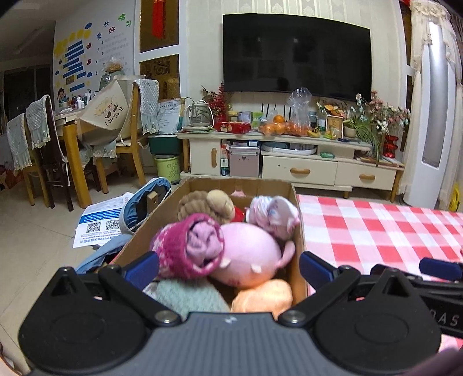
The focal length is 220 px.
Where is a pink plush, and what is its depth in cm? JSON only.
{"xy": [248, 251], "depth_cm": 22.9}
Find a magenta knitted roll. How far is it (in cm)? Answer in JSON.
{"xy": [190, 246], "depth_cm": 18.9}
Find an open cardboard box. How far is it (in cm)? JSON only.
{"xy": [240, 184], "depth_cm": 39.6}
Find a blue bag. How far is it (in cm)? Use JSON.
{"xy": [142, 203], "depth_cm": 54.5}
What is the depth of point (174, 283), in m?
0.20
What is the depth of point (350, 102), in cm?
128.3
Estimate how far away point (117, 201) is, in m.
0.68
